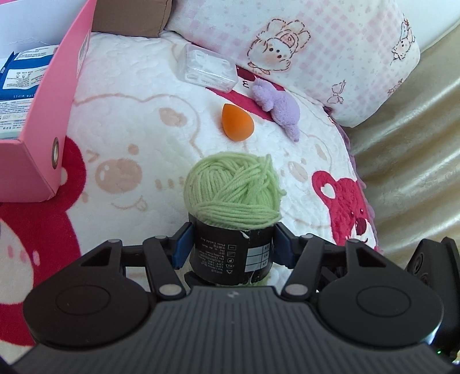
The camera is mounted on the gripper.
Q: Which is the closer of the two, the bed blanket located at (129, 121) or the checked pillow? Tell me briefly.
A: The bed blanket, I think.
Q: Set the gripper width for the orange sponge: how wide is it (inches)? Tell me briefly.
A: Roughly 1.7 inches.
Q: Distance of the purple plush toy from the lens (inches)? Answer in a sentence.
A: It's about 13.3 inches away.
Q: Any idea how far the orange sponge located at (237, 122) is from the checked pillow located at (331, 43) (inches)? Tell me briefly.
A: About 11.5 inches, straight-line.
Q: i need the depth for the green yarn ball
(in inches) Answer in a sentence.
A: It's about 4.9 inches away.
